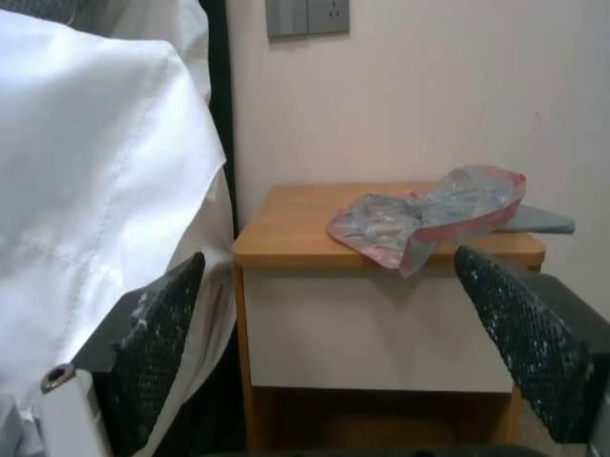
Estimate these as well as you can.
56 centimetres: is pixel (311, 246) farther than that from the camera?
no
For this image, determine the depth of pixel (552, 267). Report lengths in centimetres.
Depth: 73 centimetres.
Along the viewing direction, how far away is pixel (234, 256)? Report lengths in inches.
The camera is 16 inches from pixel (234, 256).
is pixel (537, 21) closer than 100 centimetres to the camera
yes
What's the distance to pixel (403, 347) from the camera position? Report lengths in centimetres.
Maybe 43 centimetres.
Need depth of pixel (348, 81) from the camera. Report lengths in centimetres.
Roughly 66 centimetres from the viewpoint.
